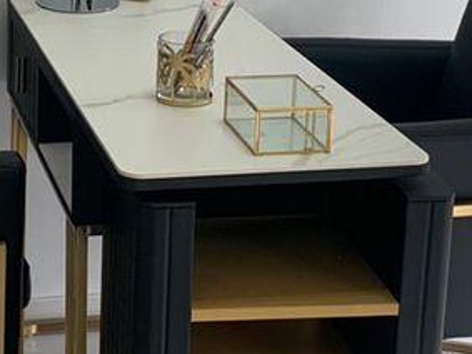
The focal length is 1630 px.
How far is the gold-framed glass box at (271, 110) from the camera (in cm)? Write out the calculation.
Edge pixels: (223, 115), (333, 115)
True size ≈ 16.3 cm
Apparent size = 333 − 223 = 110 px
Depth = focal length × true size / apparent size = 1630 × 16.3 / 110 = 241.5 cm
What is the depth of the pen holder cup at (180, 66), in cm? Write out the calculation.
Edge pixels: (178, 32), (178, 107)
True size ≈ 11.8 cm
Apparent size = 107 − 32 = 75 px
Depth = focal length × true size / apparent size = 1630 × 11.8 / 75 = 256.5 cm
